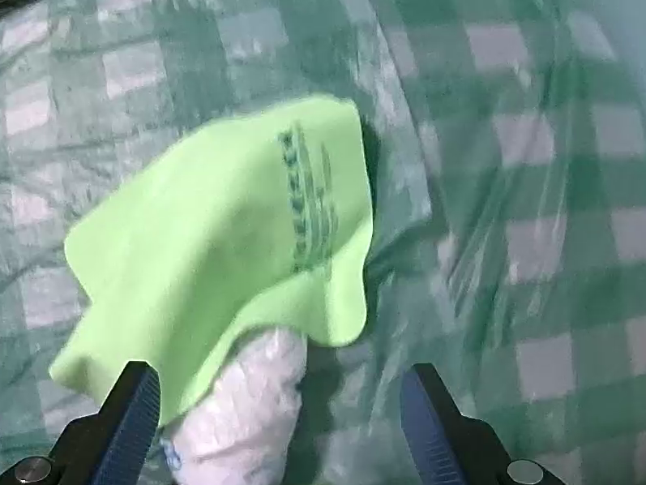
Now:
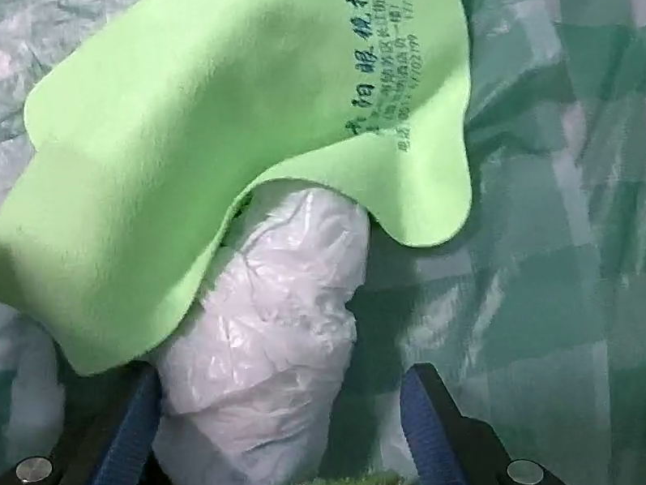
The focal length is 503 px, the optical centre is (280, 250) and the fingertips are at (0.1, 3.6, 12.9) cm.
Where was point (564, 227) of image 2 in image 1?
[437, 322]
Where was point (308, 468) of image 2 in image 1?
[276, 484]
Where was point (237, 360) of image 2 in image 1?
[240, 421]
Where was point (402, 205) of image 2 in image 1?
[326, 318]
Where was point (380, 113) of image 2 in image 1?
[312, 256]
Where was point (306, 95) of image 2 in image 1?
[264, 254]
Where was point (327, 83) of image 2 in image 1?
[276, 244]
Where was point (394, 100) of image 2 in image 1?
[321, 247]
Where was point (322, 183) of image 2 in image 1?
[281, 323]
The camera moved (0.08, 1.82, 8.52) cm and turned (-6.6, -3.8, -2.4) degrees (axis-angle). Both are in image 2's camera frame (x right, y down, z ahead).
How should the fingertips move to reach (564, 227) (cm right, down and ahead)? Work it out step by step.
Same point in image 1: (437, 322)
Lens distortion: too large to triangulate
Depth ~ 13.5 cm
Right of the camera ~ 8.6 cm
Down from the camera ~ -0.7 cm
Offset = (right, down, depth) - fingertips = (8.6, -0.7, 13.5) - (0.1, 3.6, 12.9) = (8.5, -4.3, 0.6) cm
Between the fingers? no
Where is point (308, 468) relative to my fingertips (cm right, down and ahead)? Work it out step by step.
Same point in image 1: (276, 484)
Lens distortion: too large to triangulate
Depth ~ 12.0 cm
Right of the camera ~ 0.7 cm
Down from the camera ~ 5.6 cm
Offset = (right, down, depth) - fingertips = (0.7, 5.6, 12.0) - (0.1, 3.6, 12.9) = (0.6, 2.0, -0.9) cm
Between the fingers? maybe
